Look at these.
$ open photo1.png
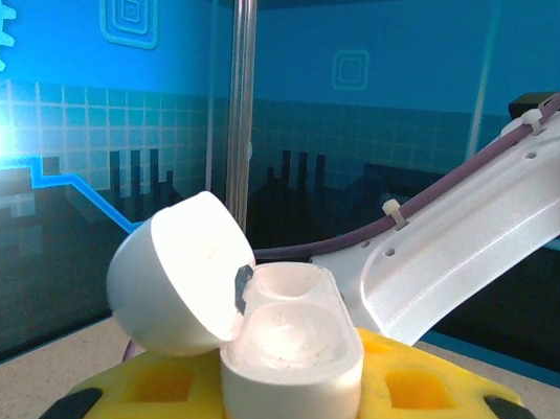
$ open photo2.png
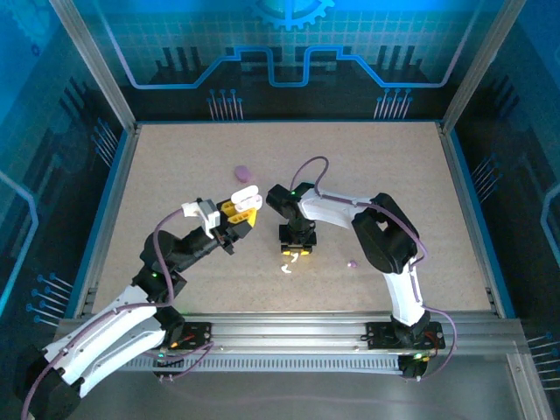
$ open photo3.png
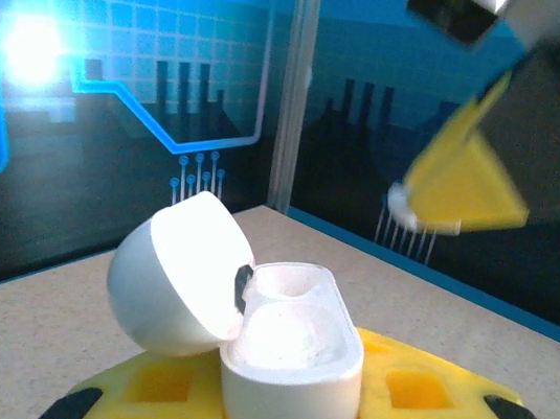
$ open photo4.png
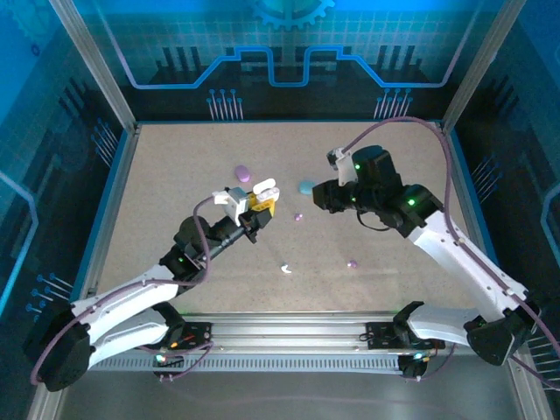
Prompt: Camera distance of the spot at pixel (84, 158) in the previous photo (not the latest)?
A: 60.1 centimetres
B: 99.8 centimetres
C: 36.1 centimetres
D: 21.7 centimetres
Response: A

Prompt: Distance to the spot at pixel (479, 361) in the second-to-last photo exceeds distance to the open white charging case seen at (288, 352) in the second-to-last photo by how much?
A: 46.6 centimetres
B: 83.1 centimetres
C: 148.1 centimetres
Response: A

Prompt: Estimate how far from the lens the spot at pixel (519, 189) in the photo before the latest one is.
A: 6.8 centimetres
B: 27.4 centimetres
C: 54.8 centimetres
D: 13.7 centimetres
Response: D

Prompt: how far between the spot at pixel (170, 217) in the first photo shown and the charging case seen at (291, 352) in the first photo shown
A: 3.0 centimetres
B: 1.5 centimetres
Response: A

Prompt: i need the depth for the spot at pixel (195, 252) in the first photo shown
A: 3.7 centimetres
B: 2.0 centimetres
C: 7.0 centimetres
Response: C

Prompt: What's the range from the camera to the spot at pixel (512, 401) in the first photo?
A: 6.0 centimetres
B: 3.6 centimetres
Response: A

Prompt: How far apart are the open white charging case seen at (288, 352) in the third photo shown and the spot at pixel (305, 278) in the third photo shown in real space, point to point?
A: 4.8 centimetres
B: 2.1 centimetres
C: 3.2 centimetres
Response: C

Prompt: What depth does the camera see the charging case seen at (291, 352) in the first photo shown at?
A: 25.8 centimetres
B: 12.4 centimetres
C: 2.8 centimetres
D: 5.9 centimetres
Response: D

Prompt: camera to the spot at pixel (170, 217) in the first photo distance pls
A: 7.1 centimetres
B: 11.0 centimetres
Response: A

